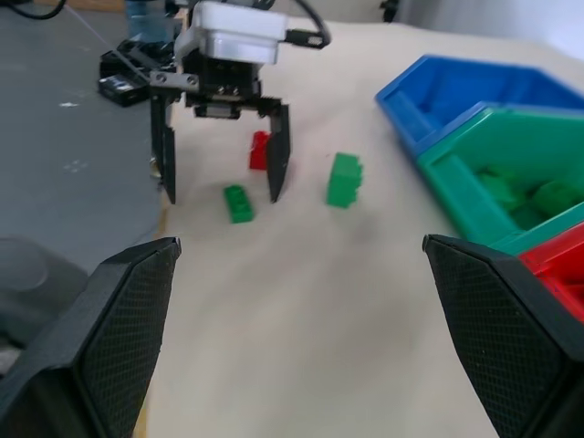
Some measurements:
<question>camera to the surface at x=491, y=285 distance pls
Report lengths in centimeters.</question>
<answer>I'd say 7.2 centimeters.</answer>
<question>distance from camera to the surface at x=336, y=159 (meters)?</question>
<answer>Looks like 0.281 meters.</answer>
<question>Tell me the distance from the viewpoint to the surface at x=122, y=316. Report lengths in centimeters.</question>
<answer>Close to 6.7 centimeters.</answer>
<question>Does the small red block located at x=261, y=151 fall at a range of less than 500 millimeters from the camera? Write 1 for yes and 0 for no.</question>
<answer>1</answer>
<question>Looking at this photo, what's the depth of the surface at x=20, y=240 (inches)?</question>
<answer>That's 13.5 inches.</answer>
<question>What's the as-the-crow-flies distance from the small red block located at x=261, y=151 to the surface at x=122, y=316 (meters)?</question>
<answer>~0.241 meters</answer>
